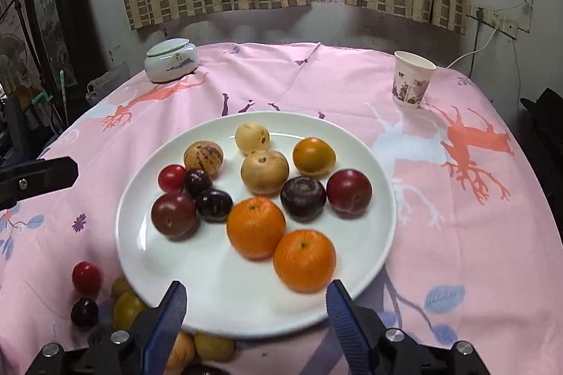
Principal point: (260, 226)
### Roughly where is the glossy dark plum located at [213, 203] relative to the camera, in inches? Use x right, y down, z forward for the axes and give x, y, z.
(-1.5, -0.5, 8.7)

